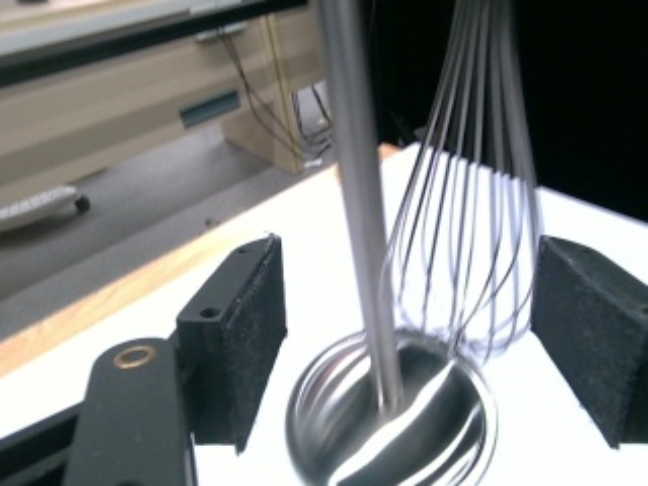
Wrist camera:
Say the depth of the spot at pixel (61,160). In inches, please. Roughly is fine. 54 inches from the camera.
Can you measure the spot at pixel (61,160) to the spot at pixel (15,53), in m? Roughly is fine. I get 0.32 meters.
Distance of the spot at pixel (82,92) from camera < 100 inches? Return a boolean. true
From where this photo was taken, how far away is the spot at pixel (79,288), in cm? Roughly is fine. About 152 centimeters from the camera.
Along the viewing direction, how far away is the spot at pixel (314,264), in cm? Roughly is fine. Close to 45 centimeters.
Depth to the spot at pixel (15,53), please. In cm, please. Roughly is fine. 113 centimeters, roughly.
